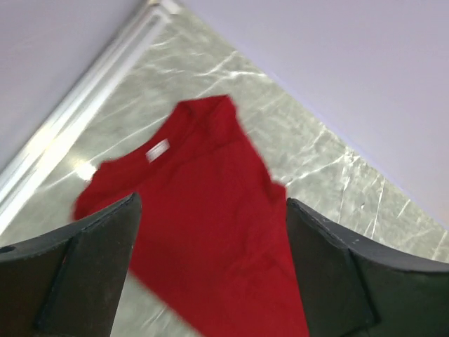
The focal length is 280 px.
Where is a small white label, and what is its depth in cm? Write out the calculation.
Position in the image: (163, 145)
Opposite edges: (148, 158), (168, 142)
Apparent size = sqrt((168 - 148)**2 + (158 - 142)**2) = 26 px
True size ~ 3.8 cm
Depth = focal length * true size / apparent size = 280 * 3.8 / 26 = 40.9 cm
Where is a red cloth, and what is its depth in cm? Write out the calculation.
Position in the image: (212, 254)
Opposite edges: (153, 291), (283, 187)
Apparent size = sqrt((283 - 153)**2 + (291 - 187)**2) = 166 px
True size ~ 26.4 cm
Depth = focal length * true size / apparent size = 280 * 26.4 / 166 = 44.5 cm
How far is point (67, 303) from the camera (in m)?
0.081
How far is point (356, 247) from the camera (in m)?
0.082
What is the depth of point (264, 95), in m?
0.498
